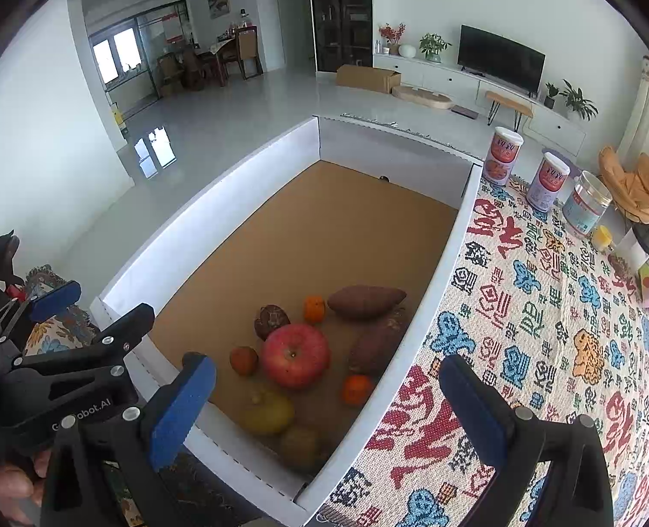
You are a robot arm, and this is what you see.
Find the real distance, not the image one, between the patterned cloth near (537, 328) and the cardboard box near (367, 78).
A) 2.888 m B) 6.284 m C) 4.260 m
A
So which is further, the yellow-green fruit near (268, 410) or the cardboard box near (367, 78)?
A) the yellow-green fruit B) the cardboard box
B
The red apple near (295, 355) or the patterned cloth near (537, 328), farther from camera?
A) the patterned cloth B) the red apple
A
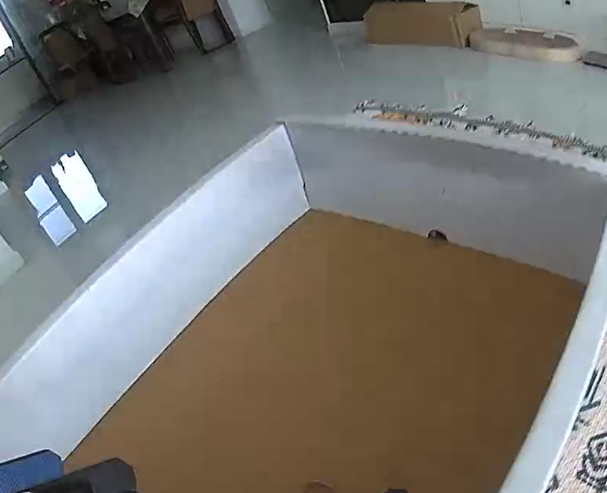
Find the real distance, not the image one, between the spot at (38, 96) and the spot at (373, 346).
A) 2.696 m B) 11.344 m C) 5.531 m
C
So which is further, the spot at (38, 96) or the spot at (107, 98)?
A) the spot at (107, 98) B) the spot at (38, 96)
B
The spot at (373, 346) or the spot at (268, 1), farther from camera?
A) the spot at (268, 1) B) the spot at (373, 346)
A
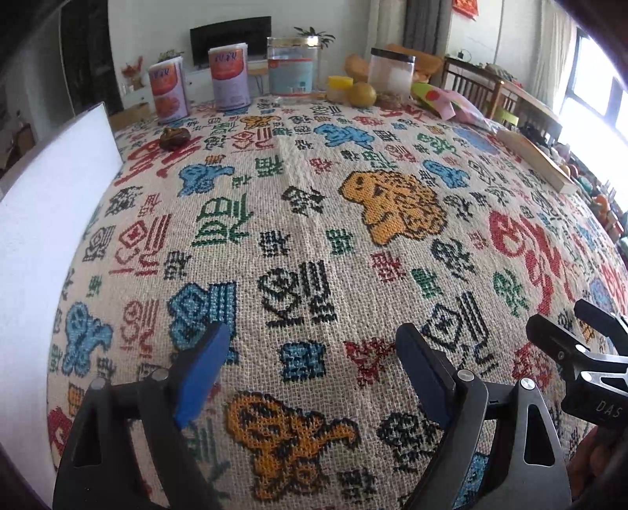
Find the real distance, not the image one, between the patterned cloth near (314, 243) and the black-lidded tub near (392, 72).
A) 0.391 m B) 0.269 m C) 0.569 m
A
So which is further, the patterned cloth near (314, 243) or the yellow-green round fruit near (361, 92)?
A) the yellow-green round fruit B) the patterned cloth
A
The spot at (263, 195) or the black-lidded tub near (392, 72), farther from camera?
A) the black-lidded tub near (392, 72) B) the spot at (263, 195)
A
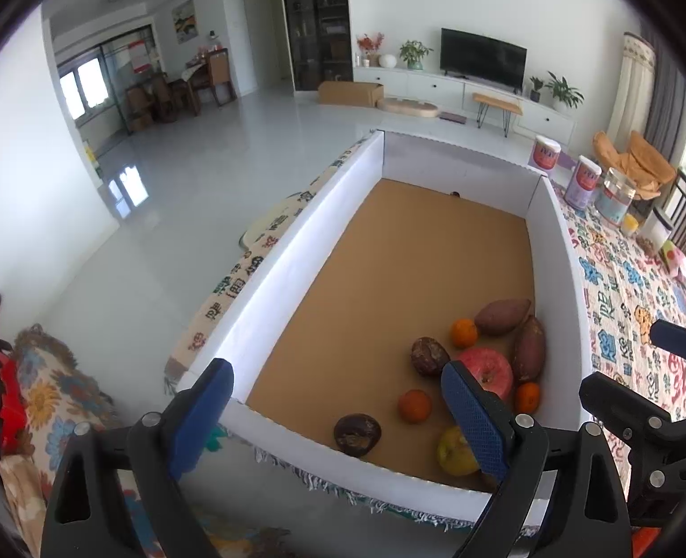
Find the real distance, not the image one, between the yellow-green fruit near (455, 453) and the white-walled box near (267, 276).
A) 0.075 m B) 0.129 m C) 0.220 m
C
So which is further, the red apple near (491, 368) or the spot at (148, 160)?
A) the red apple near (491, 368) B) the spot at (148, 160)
B
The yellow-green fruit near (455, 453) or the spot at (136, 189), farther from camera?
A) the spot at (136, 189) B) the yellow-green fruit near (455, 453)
A
